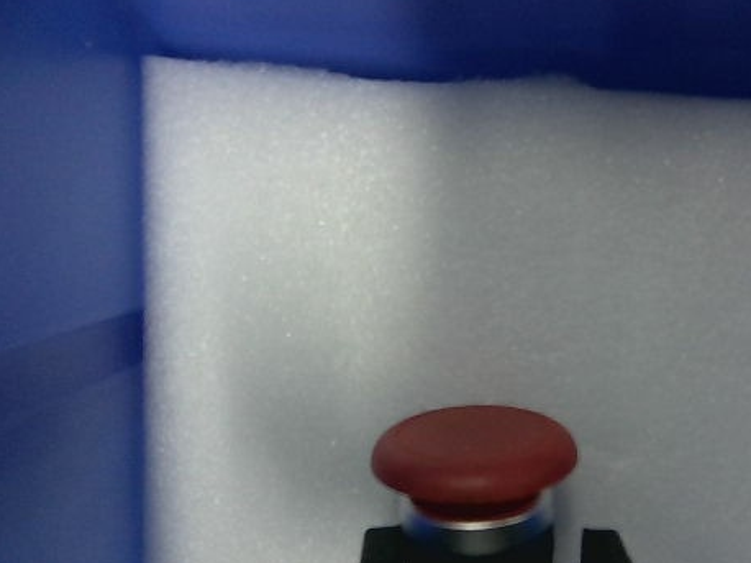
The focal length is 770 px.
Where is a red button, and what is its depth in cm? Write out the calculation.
Pixel: (466, 462)
Edge pixels: (373, 463), (574, 463)
Span in the image = 574 - 373 = 201 px
True span ~ 4.1 cm
Distance = focal length * true span / span in the image = 770 * 4.1 / 201 = 15.7 cm
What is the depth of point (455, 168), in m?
0.180
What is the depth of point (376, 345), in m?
0.190
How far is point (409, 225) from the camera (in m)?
0.182
